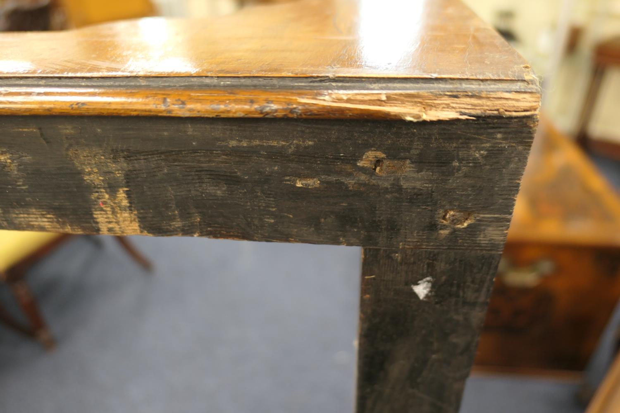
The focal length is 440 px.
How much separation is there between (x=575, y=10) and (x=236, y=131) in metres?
2.65

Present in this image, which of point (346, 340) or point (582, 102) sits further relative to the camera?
point (582, 102)

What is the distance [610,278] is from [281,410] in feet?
3.02

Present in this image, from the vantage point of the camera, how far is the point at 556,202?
113cm

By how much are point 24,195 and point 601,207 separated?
1226 millimetres

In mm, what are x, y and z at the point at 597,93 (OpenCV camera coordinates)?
(1454, -572, 2229)

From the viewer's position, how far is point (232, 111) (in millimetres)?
259

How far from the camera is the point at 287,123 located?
27cm

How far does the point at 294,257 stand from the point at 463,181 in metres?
1.50

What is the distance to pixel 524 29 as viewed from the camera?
218 centimetres

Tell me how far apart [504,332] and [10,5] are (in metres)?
2.45

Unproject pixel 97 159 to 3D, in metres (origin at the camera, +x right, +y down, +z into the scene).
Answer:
(-0.15, -0.03, 0.30)

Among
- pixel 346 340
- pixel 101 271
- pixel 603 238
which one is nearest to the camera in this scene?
pixel 603 238

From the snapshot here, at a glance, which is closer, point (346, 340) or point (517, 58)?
point (517, 58)

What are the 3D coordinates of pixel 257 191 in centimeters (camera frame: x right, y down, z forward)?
(-4, -1, 30)

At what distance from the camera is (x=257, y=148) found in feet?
0.91

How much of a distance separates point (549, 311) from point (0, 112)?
4.07ft

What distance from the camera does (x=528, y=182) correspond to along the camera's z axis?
123 cm

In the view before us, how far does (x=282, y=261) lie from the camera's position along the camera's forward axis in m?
1.73

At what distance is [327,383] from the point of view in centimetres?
131

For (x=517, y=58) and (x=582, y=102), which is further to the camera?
(x=582, y=102)

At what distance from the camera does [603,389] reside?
0.75m

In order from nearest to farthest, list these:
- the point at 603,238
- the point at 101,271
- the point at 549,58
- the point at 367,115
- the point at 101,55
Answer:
the point at 367,115 < the point at 101,55 < the point at 603,238 < the point at 101,271 < the point at 549,58
